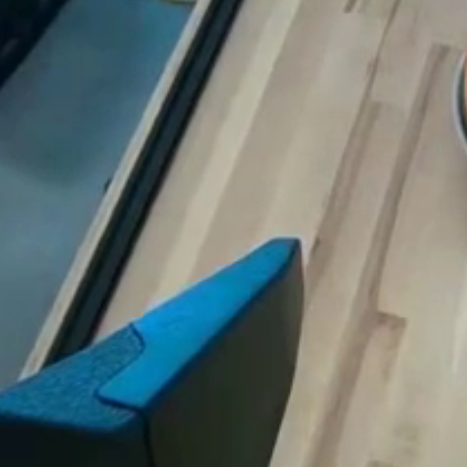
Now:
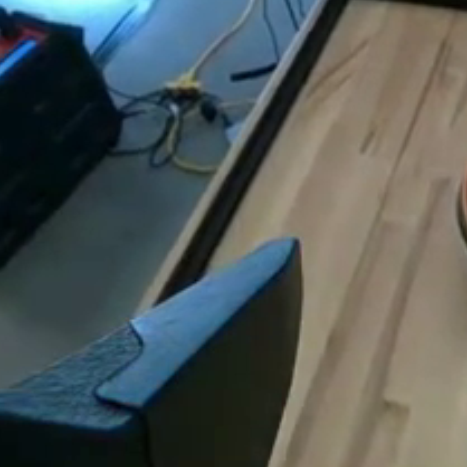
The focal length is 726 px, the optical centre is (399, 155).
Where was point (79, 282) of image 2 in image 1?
[65, 125]
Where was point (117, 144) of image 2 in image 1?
out of view
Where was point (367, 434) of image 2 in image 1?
[358, 352]
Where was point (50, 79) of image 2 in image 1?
out of view
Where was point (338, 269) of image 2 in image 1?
[322, 159]
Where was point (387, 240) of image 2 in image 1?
[378, 122]
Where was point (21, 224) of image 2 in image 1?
out of view
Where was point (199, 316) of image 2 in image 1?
on the gripper
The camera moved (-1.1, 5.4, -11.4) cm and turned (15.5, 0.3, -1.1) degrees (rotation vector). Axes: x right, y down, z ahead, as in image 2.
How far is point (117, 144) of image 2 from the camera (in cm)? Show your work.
In image 1: out of view, so can't triangulate
Depth ≈ 199.0 cm
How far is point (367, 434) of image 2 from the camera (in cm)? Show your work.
In image 1: (358, 352)
Lens distortion: small
With the camera's turn undone = (358, 352) rotated by (-15.5, -0.3, 1.1) degrees = (343, 585)
Shift in y = 585 − 434 = 151 px
Pixels from centre = 585 − 155 = 430 px
Depth = (focal length × move down − pixels from centre × move ahead) ÷ shift = (726 × 5.4 − 430 × (-11.4)) ÷ 151 = (3920.4 − (-4902)) ÷ 151 = 8822.4 ÷ 151 = 58.4 cm
